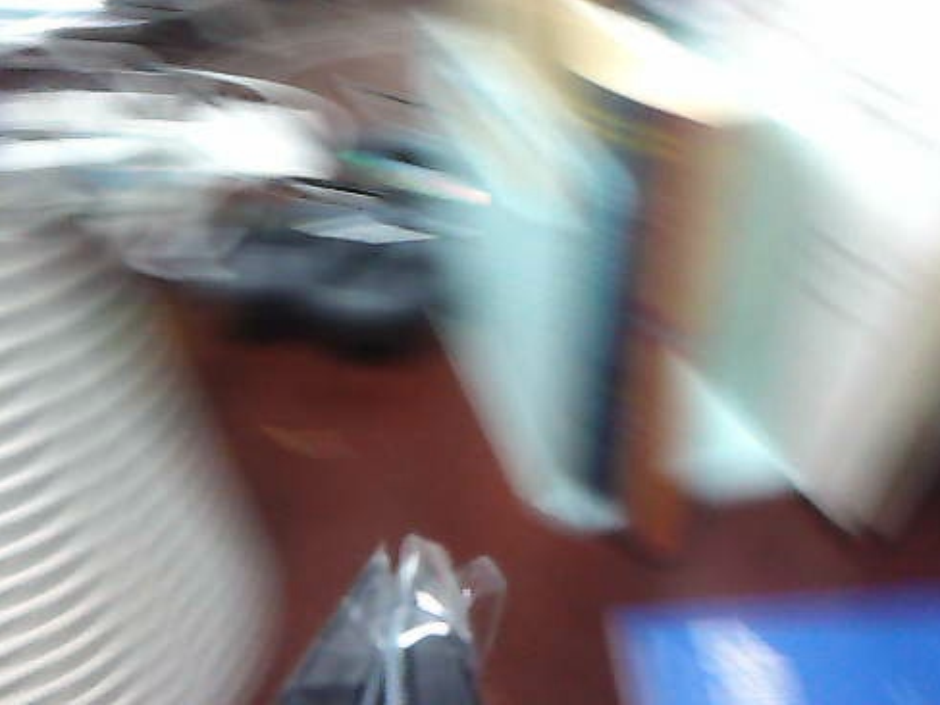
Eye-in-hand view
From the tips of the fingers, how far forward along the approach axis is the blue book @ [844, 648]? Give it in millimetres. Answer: 160 millimetres
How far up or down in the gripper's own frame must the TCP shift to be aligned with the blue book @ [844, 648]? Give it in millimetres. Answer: down: 223 millimetres
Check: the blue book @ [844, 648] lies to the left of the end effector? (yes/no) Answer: no
